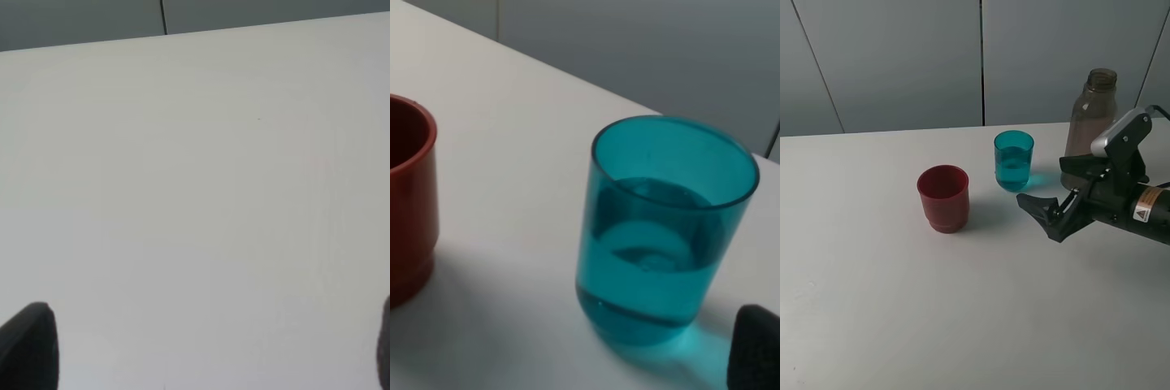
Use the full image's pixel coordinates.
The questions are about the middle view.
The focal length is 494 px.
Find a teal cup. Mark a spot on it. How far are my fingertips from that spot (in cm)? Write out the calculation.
Where the fingertips would meet: pixel (534, 319), depth ~ 12.0 cm
Teal cup: pixel (666, 228), depth ~ 20.3 cm
Ahead = object depth - fingertip depth = 20.3 - 12.0 = 8.3 cm
Right of the fingertips ~ 5.6 cm
Down from the fingertips ~ -1.7 cm
Distance = sqrt(ahead**2 + right**2 + down**2) = sqrt(8.3**2 + 5.6**2 + (-1.7)**2) = 10.2 cm
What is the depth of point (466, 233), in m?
0.319
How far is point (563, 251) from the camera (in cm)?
31.2
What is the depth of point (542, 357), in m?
0.253
